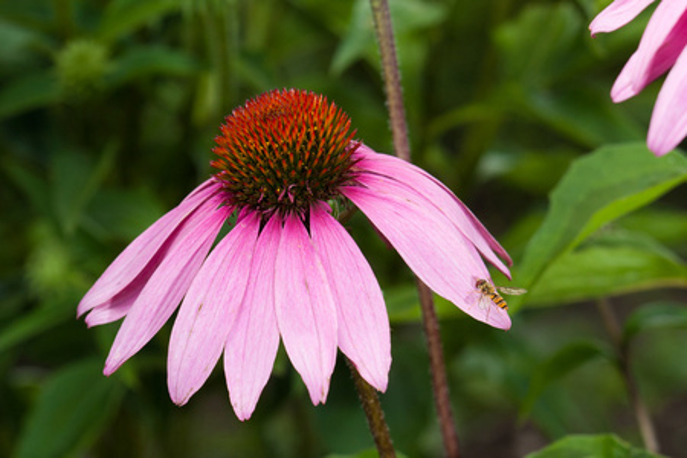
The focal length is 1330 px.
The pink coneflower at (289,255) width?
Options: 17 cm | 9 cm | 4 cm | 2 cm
9 cm
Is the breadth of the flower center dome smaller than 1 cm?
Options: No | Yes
No
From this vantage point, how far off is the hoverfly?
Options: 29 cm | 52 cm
29 cm
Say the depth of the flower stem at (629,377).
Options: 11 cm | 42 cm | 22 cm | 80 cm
42 cm
